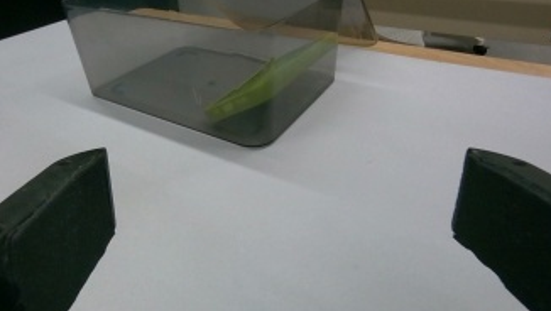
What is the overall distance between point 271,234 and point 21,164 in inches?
8.43

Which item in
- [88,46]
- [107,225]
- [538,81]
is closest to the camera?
[107,225]

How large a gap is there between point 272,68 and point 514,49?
6.927 feet

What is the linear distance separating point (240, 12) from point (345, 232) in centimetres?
30.7

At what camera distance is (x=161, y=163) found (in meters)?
0.28

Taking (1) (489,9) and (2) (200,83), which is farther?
(1) (489,9)

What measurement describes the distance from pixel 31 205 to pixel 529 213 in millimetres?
95

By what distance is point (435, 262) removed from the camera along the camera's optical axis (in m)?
0.21

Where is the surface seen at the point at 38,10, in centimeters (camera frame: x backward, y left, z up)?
(-130.2, 90.3, 54.9)

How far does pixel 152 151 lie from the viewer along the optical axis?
0.29m

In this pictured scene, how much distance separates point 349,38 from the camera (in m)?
0.48

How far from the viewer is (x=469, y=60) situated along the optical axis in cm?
48.6

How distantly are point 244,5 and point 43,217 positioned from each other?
15.83 inches

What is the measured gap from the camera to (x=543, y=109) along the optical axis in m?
0.34

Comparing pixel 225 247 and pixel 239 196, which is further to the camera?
pixel 239 196

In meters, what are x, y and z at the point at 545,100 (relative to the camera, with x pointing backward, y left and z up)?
(-0.355, -0.249, 0.051)

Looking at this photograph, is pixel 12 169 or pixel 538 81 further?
pixel 538 81

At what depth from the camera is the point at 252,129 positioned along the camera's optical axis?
287 mm

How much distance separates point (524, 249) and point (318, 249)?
0.477 ft

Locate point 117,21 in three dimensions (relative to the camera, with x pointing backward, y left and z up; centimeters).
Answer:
(-29.2, 13.2, 11.2)

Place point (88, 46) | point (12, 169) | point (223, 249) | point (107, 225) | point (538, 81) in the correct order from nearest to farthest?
1. point (107, 225)
2. point (223, 249)
3. point (12, 169)
4. point (88, 46)
5. point (538, 81)

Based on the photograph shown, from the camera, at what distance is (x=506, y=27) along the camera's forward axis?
1271mm

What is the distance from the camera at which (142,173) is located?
0.894 feet
